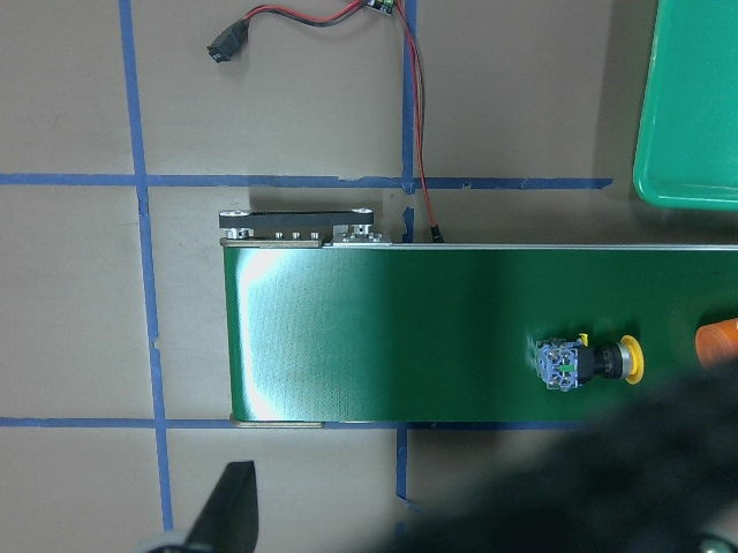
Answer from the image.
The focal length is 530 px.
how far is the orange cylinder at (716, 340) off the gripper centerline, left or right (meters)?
Right by 0.264 m.

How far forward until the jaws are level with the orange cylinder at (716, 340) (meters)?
0.272 m.

